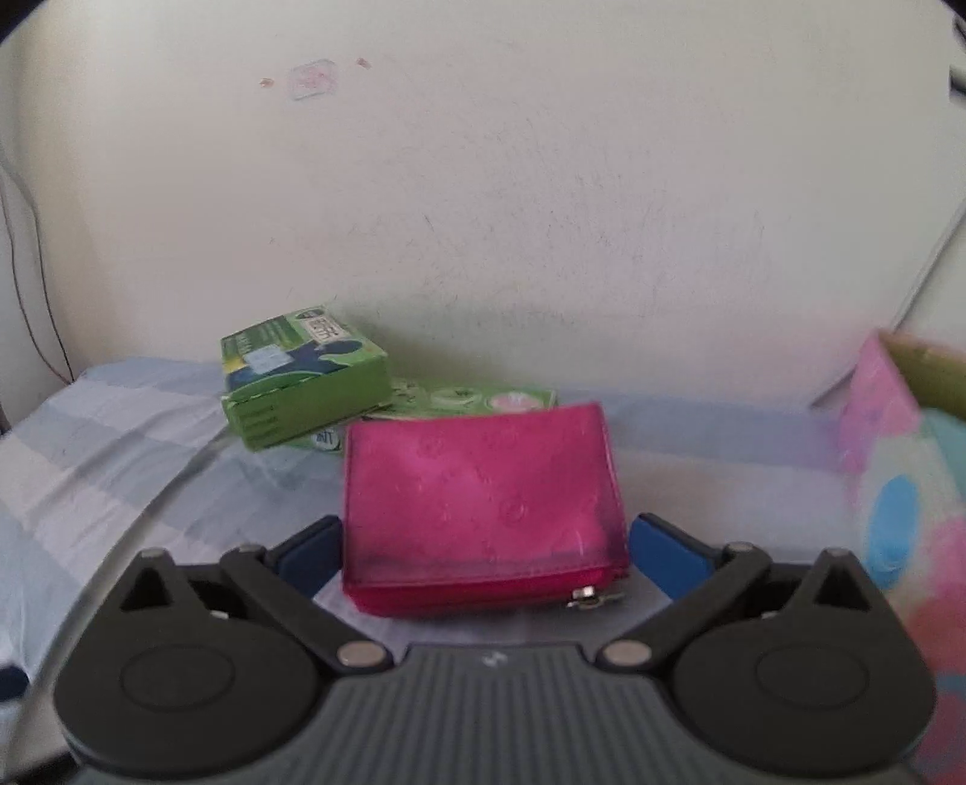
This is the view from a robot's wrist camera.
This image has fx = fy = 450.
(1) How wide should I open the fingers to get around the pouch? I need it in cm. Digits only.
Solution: 8.6
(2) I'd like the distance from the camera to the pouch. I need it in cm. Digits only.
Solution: 13.3
